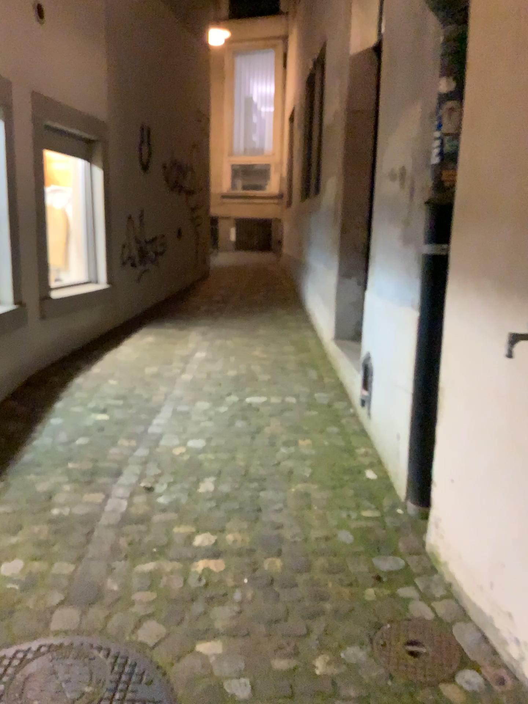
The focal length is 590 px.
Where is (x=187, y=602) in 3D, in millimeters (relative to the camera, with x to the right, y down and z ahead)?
(-241, 819, 1880)

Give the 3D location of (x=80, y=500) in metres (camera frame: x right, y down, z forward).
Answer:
(-0.75, 0.64, 2.43)

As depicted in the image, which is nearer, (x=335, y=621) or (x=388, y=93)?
(x=335, y=621)

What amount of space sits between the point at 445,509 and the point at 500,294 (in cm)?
78

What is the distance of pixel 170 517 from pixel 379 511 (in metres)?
0.84

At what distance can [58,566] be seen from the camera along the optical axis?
2029mm

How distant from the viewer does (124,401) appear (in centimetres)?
350

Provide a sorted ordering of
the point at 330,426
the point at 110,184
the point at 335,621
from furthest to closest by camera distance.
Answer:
1. the point at 110,184
2. the point at 330,426
3. the point at 335,621

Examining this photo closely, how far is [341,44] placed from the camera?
484 cm

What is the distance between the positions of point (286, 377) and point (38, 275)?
1738 millimetres

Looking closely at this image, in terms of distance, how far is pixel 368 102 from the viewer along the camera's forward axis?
13.0ft

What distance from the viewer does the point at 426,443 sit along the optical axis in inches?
93.3

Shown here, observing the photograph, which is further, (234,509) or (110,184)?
(110,184)

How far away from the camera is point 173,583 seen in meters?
1.97

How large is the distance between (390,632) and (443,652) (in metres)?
0.15

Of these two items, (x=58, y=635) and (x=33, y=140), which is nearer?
(x=58, y=635)

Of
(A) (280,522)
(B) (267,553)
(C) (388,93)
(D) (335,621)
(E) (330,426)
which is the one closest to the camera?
(D) (335,621)

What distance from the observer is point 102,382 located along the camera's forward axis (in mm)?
3795

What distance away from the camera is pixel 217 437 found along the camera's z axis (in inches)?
121

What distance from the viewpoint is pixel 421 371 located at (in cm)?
238

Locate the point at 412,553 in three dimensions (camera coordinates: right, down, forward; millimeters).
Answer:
(539, 751, 2135)

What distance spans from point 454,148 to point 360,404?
5.64 ft

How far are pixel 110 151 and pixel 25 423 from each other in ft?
8.35
